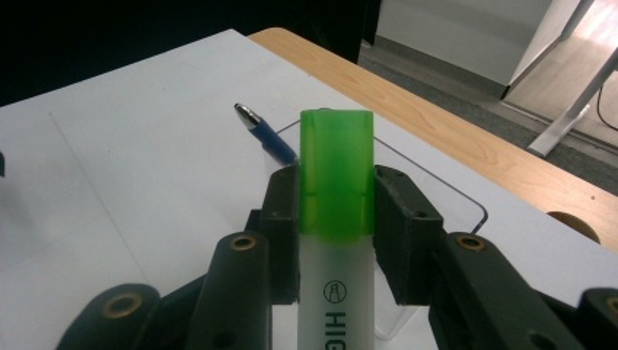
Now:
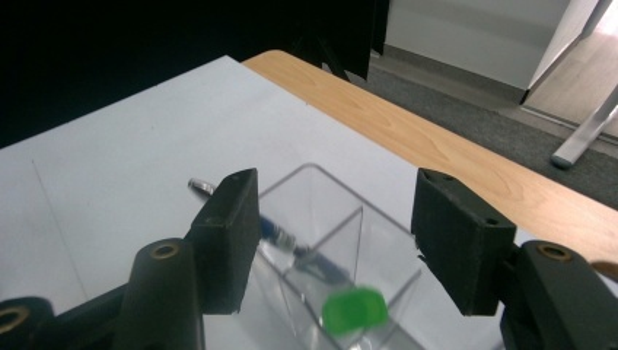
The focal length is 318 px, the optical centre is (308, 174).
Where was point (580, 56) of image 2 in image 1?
[558, 57]
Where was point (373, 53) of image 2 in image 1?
[364, 43]
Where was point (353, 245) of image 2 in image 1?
hidden
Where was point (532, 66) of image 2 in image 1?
[513, 63]
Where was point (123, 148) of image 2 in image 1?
[137, 105]
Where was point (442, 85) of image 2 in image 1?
[429, 77]
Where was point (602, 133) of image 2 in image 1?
[573, 129]
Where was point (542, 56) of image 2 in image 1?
[523, 54]
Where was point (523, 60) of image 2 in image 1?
[506, 57]
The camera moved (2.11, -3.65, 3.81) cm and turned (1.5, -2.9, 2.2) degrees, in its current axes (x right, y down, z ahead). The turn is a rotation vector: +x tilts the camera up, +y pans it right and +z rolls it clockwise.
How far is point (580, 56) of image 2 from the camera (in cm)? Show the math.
Same point in image 1: (558, 57)
Lens distortion: small
Without the rotation = (558, 57) rotated by (-1.5, 2.9, -2.2) degrees = (578, 52)
Disparity in y = 52 - 56 = -4 px, too small to triangulate
Estimated depth: about 164.5 cm
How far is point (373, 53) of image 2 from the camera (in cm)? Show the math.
Same point in image 1: (364, 43)
Lens distortion: small
Without the rotation = (364, 43) rotated by (-1.5, 2.9, -2.2) degrees = (375, 49)
Disparity in y = 49 - 53 = -4 px, too small to triangulate
Estimated depth: about 177.4 cm
